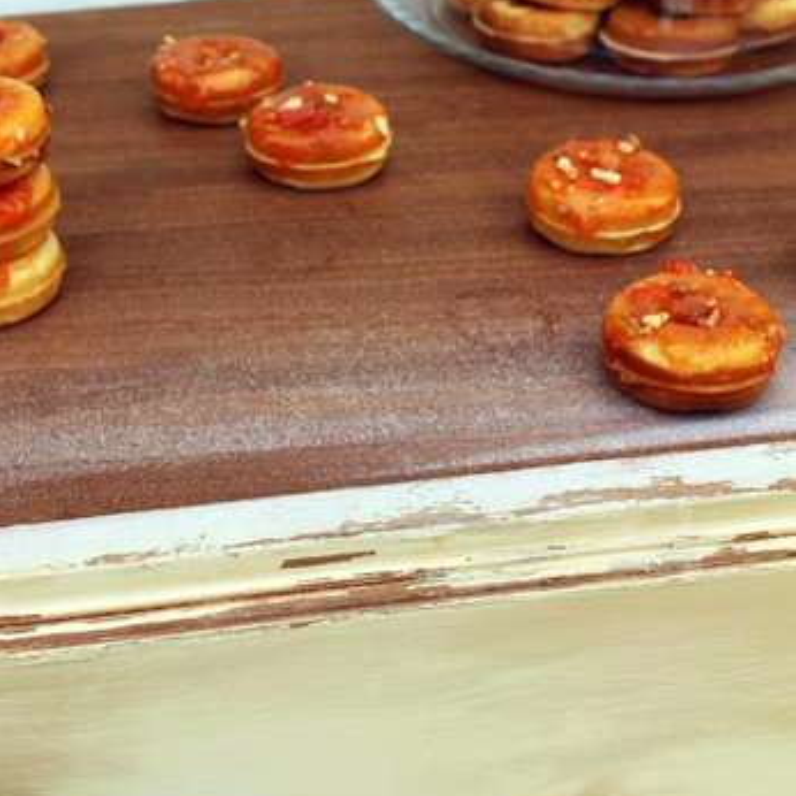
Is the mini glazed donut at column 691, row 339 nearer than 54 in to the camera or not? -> yes
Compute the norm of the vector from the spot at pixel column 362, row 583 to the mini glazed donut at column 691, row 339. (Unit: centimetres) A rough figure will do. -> around 16 cm
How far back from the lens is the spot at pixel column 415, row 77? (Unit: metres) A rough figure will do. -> around 1.14 m
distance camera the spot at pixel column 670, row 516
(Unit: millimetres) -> around 863 mm
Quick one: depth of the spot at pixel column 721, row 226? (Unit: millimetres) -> around 979 mm
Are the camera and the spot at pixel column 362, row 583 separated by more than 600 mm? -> yes
